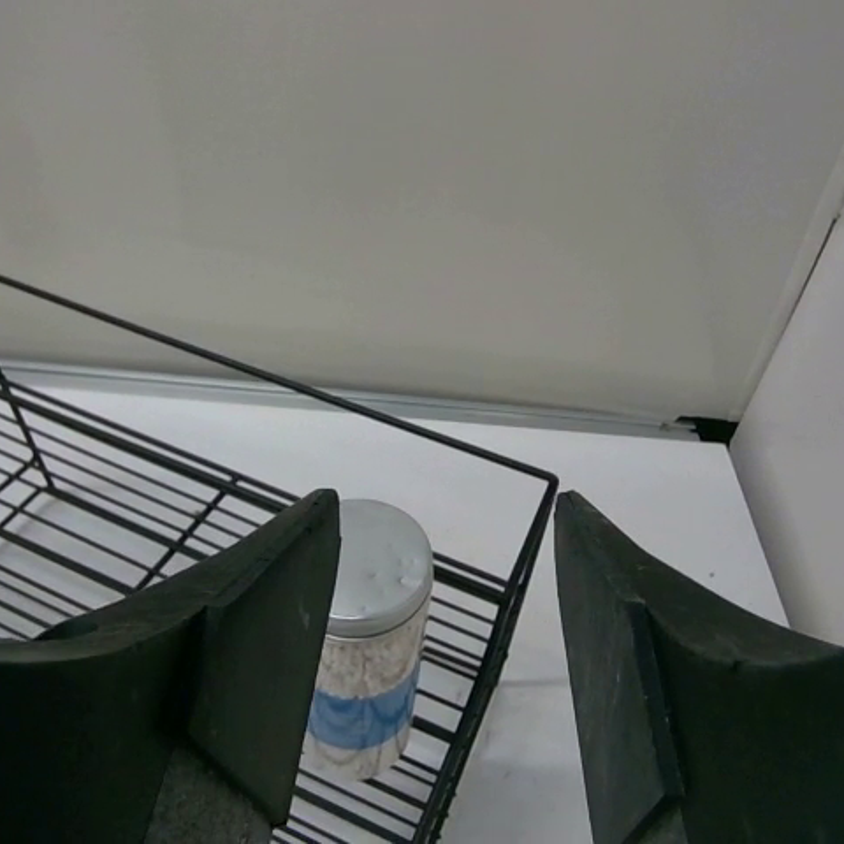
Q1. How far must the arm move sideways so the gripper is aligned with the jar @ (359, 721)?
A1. 1.7 inches to the left.

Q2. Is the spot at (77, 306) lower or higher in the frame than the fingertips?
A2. Higher.

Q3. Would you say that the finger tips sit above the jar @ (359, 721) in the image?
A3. Yes.

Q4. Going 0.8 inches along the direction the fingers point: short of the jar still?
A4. No.

